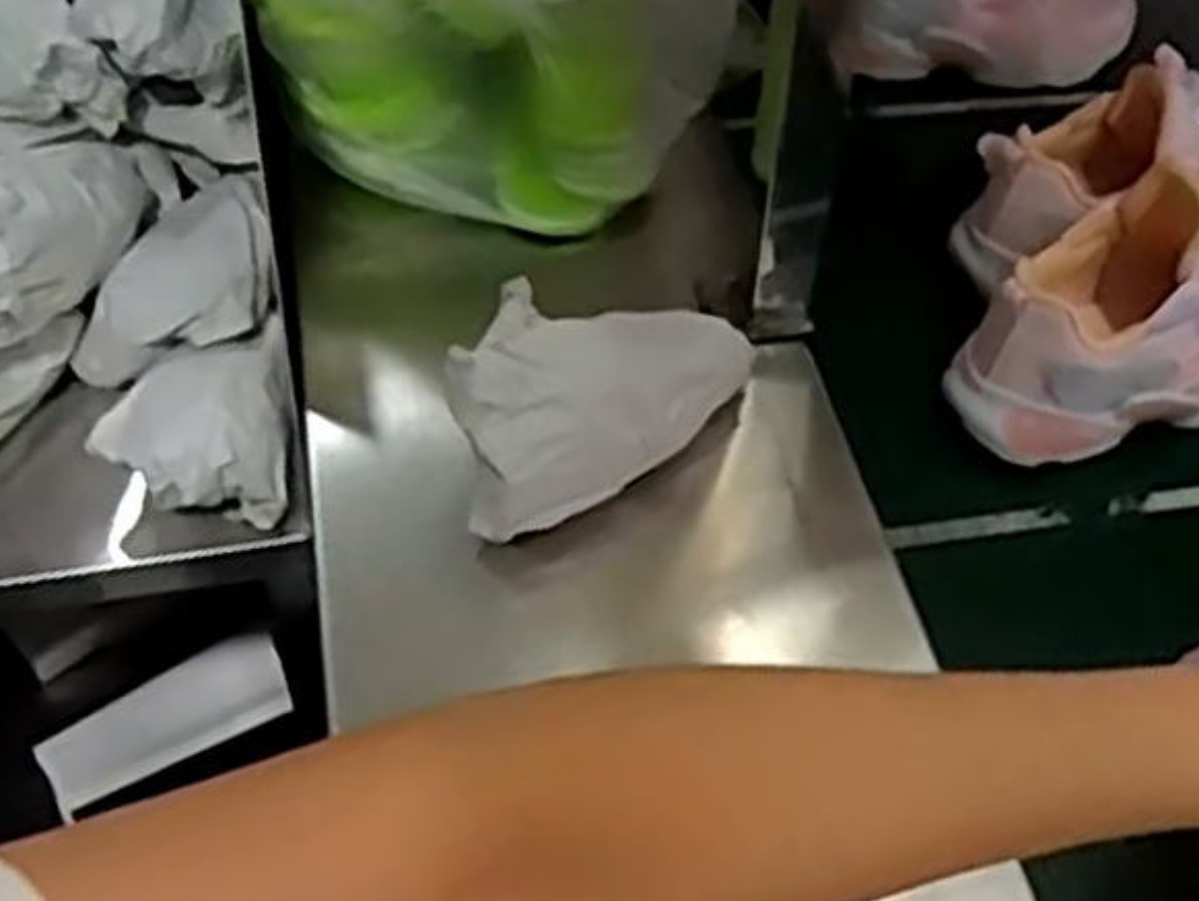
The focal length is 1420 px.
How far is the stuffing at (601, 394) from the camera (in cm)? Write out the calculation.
Edges: (444, 367), (754, 367)
Physical span ~ 13.1 cm
Span in pixels = 754 - 444 = 310 px
Depth = focal length * physical span / span in pixels = 1420 * 13.1 / 310 = 60.0 cm
